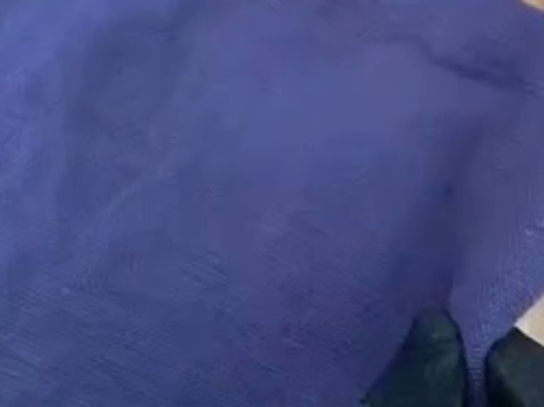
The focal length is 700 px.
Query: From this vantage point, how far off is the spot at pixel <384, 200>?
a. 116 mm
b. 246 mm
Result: a
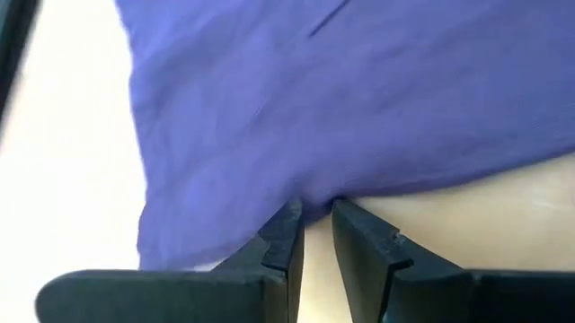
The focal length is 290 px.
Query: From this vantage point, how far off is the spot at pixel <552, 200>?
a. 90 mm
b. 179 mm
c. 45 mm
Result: a
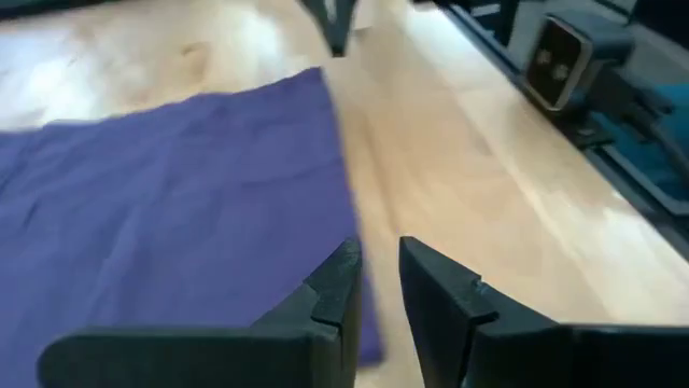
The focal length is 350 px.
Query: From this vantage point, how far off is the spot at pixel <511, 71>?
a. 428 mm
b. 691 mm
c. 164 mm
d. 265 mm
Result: d
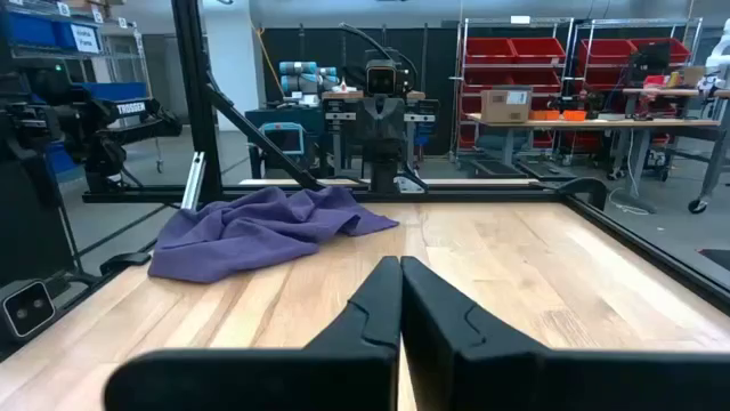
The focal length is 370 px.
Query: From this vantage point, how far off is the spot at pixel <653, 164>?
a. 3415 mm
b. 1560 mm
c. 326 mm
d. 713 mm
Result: a
